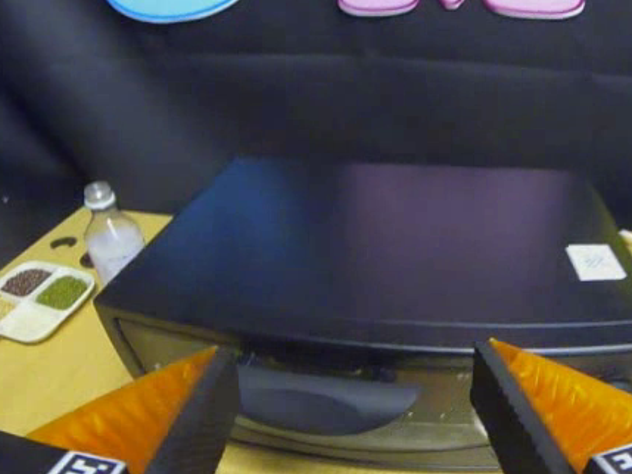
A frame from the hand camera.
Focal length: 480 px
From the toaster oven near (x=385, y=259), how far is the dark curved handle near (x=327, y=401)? ~105 mm
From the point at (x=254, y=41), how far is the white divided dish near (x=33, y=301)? ~519 mm
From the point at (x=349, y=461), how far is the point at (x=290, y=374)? ~153 mm
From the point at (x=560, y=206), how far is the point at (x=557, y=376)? ~228 mm
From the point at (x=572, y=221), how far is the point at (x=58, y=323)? ~528 mm
